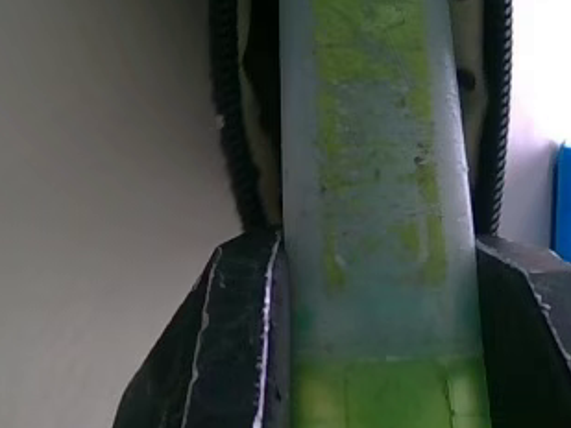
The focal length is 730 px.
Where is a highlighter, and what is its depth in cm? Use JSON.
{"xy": [376, 174], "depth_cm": 9.1}
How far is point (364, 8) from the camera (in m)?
0.101
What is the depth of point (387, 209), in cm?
9.0
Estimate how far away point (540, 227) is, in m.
0.426
